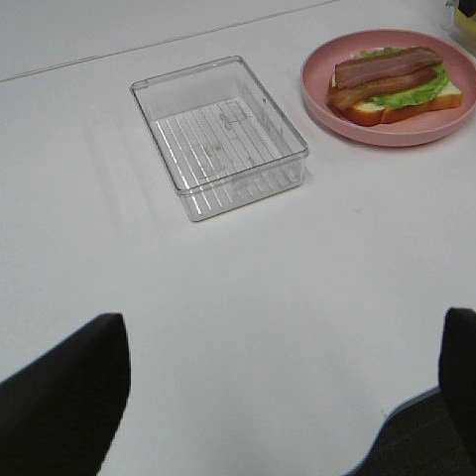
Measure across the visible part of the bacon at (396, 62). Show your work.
True span ≈ 12.2 cm
Edge pixels: (335, 77), (436, 53)
Span in the image = √((436 − 335)² + (77 − 53)²) = 104 px
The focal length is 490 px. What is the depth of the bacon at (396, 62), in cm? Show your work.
Distance = focal length × true span ÷ span in the image = 490 × 12.2 ÷ 104 = 57.5 cm
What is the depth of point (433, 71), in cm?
56.5
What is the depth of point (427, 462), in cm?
102.7
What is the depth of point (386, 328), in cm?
39.5
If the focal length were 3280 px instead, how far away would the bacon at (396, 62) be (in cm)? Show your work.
Distance = focal length × true span ÷ span in the image = 3280 × 12.2 ÷ 104 = 384.8 cm
